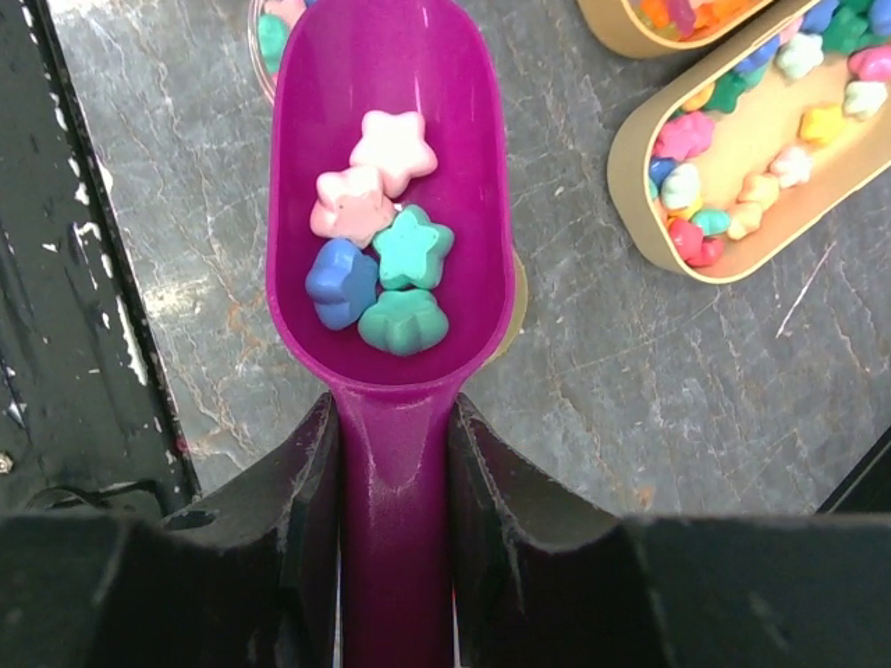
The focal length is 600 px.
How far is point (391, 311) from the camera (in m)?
0.149
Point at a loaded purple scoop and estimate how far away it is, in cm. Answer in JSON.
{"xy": [394, 84], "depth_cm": 16.8}
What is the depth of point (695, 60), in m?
0.324
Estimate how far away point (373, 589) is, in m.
0.113
